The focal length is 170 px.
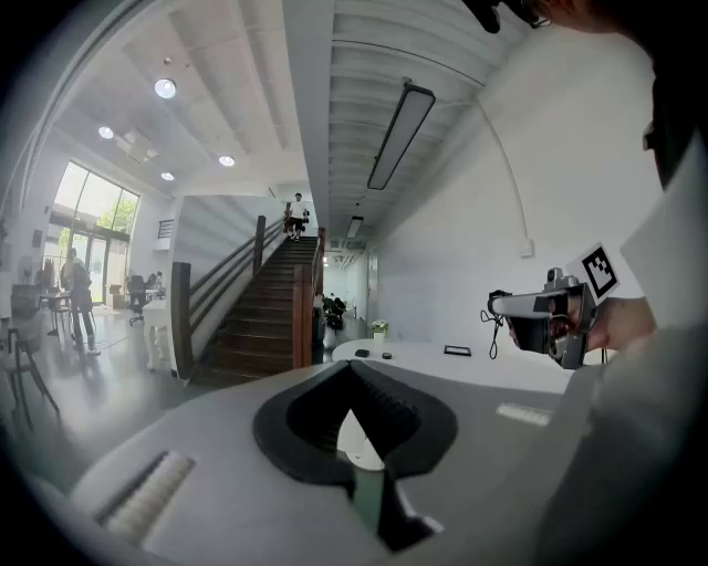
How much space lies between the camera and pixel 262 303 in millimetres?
2525

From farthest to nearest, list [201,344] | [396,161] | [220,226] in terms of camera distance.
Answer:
[220,226], [201,344], [396,161]

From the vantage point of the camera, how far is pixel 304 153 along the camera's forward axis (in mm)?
1366

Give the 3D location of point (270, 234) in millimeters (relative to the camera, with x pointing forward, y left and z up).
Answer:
(3942, 2043, 1159)

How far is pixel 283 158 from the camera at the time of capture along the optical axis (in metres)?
4.53

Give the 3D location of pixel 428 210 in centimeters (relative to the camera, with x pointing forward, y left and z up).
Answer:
(170.8, -87.9, 79.0)

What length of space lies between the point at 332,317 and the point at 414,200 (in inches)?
123.00

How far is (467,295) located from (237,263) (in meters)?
3.14

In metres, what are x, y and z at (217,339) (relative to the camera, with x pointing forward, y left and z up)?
(1.811, 1.776, -0.797)

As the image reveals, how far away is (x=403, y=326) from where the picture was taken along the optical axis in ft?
7.55

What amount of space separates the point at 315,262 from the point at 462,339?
2.12 metres

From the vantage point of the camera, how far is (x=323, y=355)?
100.12 inches

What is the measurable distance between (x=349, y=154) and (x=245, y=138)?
15.243 ft

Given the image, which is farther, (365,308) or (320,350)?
(365,308)

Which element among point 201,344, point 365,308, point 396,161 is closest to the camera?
point 396,161

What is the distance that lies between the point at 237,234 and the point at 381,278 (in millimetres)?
2838

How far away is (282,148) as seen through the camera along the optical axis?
405.5cm

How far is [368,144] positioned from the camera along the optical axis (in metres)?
1.49

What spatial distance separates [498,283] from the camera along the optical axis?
87.0 cm

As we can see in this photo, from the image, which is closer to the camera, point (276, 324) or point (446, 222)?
point (446, 222)

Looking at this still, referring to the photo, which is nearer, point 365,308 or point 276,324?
point 276,324

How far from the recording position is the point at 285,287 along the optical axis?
9.577 feet

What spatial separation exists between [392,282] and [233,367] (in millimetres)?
2590
